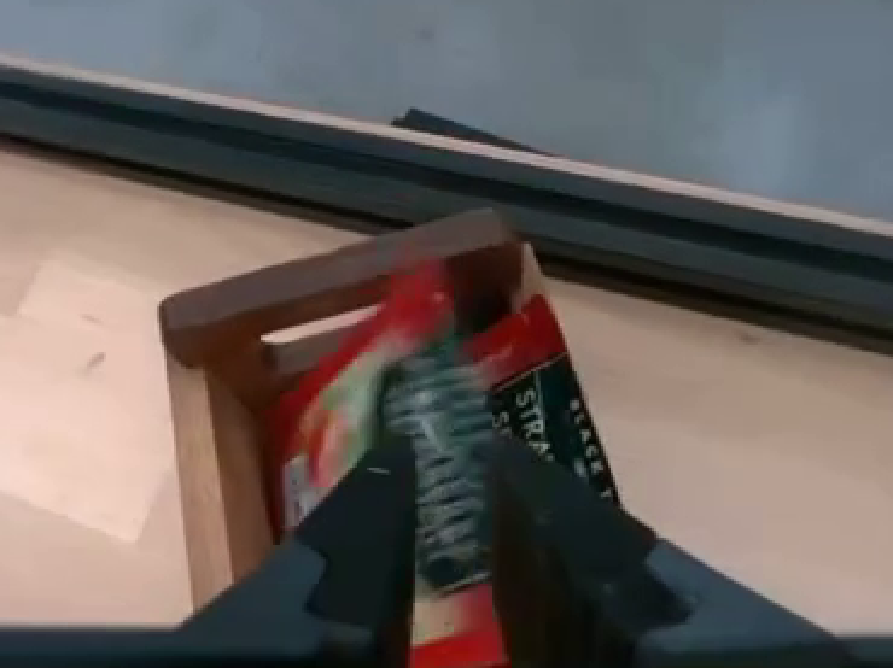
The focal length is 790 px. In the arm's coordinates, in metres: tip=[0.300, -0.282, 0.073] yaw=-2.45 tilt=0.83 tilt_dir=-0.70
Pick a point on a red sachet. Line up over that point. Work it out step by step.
Red sachet: pixel (433, 411)
Going straight down, the gripper lands at: (468, 540)
Offset right in the picture: about -0.006 m
Offset up in the picture: about 0.024 m
Picture right, in the arm's axes = (cos(yaw), sin(yaw)) = (cos(-2.45), sin(-2.45)) = (-0.770, -0.638)
Picture up, in the arm's axes = (-sin(yaw), cos(yaw)) = (0.638, -0.770)
Move = offset right * picture right + offset up * picture up = -0.006 * (-0.770, -0.638) + 0.024 * (0.638, -0.770) = (0.020, -0.015) m
Target = tip + move = (0.300, -0.282) + (0.020, -0.015) = (0.320, -0.297) m
Length of the move = sqrt(0.020^2 + (-0.015)^2) = 0.025 m
Already lined up (within 0.02 m)? 0.025 >= 0.02, so no
